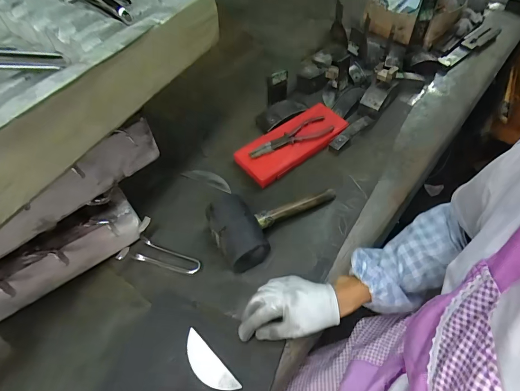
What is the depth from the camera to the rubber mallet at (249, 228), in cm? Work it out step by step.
Edges: (234, 272), (330, 189)
Real size parallel to the image plane: about 22.2 cm
Size in the image = sqrt((330 - 234)^2 + (272 - 189)^2) = 127 px
Focal length: about 310 px
Depth = focal length * real size / size in the image = 310 * 22.2 / 127 = 54.2 cm
